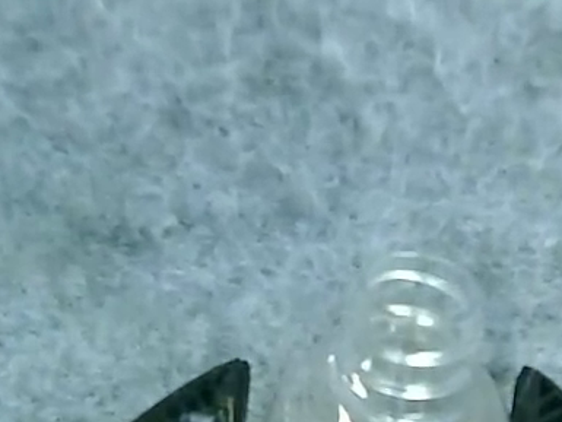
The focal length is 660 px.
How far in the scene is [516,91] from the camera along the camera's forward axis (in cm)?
9.5

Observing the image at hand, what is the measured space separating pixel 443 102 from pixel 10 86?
0.07 metres

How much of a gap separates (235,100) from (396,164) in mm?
26

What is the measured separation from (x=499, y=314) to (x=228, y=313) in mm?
49

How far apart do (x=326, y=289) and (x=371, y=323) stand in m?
0.01

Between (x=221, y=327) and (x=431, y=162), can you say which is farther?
(x=221, y=327)

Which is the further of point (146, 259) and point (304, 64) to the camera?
point (146, 259)

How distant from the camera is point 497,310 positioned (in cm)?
11.3

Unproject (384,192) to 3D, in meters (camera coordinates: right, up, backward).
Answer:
(0.017, 0.003, -0.105)

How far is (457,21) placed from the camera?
3.59 inches

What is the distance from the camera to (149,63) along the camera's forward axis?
0.10m

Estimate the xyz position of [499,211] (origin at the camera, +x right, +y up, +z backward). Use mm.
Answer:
(35, 0, -104)

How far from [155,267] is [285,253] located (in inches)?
0.94

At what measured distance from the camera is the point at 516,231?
105mm

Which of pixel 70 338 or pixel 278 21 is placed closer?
pixel 278 21

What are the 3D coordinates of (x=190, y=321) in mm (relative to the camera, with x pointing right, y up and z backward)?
(-17, -21, -123)

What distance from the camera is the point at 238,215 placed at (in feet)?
0.36

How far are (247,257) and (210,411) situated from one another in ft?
0.09

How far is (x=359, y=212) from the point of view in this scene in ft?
0.35

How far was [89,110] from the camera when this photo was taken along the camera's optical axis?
10.5 centimetres

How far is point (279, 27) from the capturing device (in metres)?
0.10
